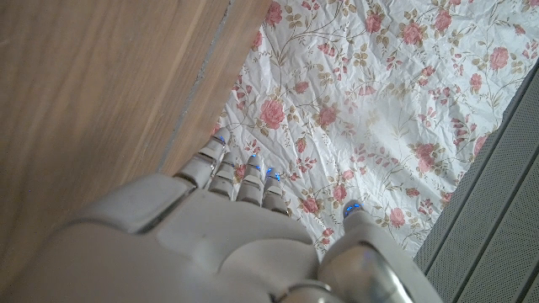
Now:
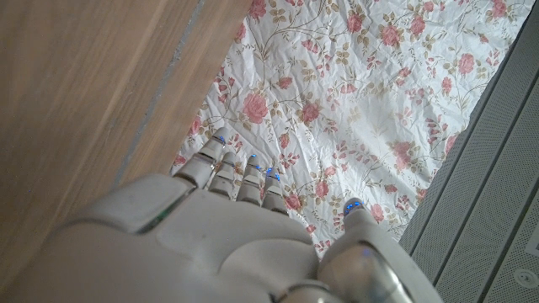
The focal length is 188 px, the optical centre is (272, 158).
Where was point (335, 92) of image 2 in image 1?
[353, 94]
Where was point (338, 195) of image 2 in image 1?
[357, 199]
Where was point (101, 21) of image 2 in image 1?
[141, 60]
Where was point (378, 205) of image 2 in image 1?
[399, 209]
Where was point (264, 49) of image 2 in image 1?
[280, 55]
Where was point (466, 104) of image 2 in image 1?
[499, 102]
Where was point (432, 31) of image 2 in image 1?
[459, 26]
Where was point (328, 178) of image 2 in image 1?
[345, 181]
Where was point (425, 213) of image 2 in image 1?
[449, 218]
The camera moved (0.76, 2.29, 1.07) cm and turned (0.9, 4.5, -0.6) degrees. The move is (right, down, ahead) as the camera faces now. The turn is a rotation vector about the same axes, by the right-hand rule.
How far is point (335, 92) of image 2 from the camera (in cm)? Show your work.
In image 1: (353, 94)
Lens distortion: small, but non-square pixels can throw off triangulation
Estimated depth ≈ 59.6 cm
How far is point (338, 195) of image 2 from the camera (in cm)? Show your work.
In image 1: (357, 199)
Lens distortion: small
Corrected for the turn = (357, 199) rotated by (-0.9, -4.5, 0.6) degrees = (340, 202)
Disparity in y = 202 - 195 = 7 px, too small to triangulate
Estimated depth ≈ 63.4 cm
